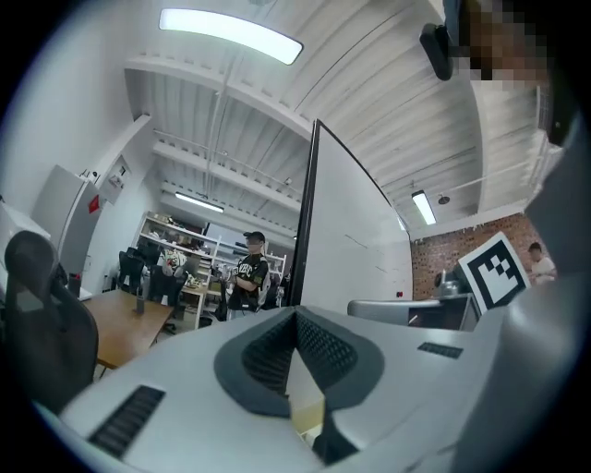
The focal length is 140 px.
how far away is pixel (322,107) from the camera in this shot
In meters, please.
1.284 m or so.
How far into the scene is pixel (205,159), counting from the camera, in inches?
88.0 in, roughly.
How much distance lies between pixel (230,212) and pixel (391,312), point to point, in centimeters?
It comes to 456.6 cm.
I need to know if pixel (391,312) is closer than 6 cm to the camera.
No.
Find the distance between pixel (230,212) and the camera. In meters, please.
4.078 m or so.
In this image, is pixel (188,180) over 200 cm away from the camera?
Yes.
